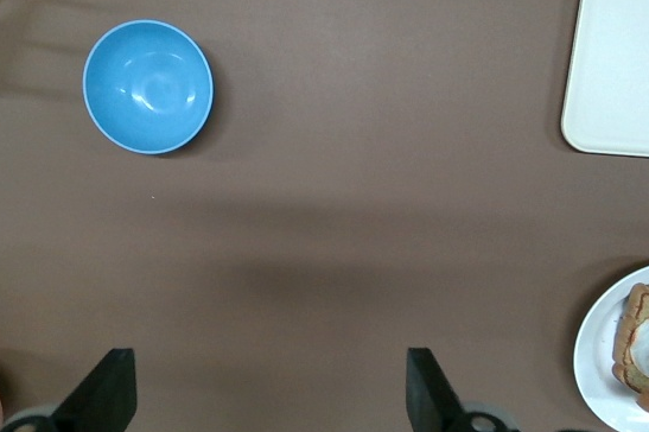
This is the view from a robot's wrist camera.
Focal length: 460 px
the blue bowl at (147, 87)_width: 13.6 cm
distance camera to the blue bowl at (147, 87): 50.5 cm
